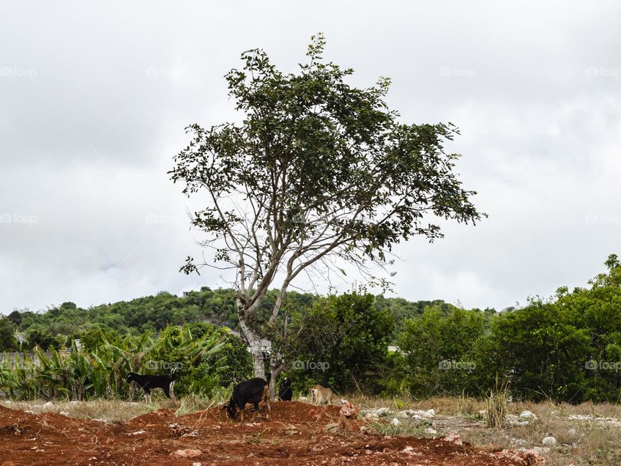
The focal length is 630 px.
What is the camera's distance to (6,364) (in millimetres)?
13329

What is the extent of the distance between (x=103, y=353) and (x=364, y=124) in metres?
6.81

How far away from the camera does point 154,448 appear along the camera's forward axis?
223 inches

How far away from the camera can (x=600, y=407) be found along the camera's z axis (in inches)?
430

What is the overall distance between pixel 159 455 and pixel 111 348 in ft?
23.4

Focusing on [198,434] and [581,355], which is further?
[581,355]

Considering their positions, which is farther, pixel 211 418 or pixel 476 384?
pixel 476 384

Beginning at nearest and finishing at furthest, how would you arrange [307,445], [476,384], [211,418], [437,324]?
[307,445] → [211,418] → [476,384] → [437,324]

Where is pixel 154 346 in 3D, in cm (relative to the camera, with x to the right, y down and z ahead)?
(-307, 225, 1240)

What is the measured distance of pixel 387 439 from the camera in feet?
19.8

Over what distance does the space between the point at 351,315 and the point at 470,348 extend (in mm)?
4664

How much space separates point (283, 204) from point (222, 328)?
14.6 ft

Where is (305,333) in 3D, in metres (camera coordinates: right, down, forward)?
(-0.11, 1.94, 12.23)

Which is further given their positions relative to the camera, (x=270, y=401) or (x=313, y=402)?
(x=313, y=402)

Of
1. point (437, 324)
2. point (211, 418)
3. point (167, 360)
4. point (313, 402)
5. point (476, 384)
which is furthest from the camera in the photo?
point (437, 324)

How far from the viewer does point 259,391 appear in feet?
25.0

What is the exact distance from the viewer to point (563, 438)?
718 centimetres

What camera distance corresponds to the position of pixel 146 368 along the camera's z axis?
469 inches

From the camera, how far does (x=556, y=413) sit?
9443mm

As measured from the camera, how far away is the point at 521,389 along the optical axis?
14.1 metres

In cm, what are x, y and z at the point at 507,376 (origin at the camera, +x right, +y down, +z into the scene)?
(441, 320, 1422)

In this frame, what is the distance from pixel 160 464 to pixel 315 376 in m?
10.6

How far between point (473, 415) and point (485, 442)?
2.26m
